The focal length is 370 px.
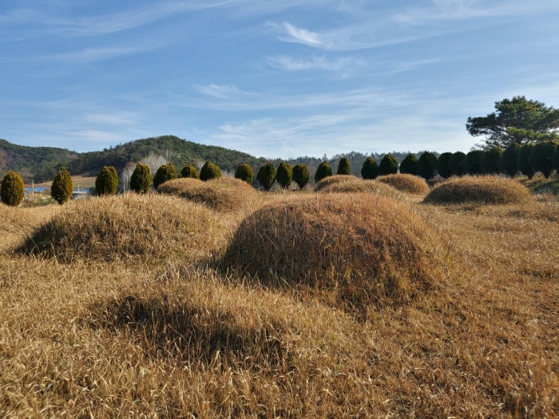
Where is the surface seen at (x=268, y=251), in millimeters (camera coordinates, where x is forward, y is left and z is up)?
(4926, 145, -569)

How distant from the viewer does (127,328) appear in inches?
138

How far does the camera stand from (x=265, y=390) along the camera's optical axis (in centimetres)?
268

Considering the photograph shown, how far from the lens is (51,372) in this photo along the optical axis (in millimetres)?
2875

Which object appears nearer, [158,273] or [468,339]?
[468,339]

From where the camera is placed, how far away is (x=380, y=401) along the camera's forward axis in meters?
2.62

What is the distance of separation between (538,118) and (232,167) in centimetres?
3450

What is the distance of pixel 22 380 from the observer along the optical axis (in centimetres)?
278

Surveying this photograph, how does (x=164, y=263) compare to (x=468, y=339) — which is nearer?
(x=468, y=339)

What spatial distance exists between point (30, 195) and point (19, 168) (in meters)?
45.2

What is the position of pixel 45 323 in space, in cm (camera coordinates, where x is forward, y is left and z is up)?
(355, 227, -111)

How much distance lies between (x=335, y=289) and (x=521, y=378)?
1.97 m

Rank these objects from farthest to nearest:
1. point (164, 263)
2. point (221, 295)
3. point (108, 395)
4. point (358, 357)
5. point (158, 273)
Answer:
1. point (164, 263)
2. point (158, 273)
3. point (221, 295)
4. point (358, 357)
5. point (108, 395)

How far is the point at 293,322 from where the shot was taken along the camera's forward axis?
3414 mm

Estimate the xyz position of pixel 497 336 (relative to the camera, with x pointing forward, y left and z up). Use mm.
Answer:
(3549, -2107, -1229)

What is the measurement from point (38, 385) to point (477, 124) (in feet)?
128

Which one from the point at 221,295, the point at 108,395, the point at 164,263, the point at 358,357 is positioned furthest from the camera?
the point at 164,263

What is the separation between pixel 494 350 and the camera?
130 inches

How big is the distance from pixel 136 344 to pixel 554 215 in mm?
11045

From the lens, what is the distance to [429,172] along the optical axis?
26.6 m

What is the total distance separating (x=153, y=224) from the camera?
6801mm

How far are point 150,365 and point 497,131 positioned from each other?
38.9 m

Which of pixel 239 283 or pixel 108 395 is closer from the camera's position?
pixel 108 395
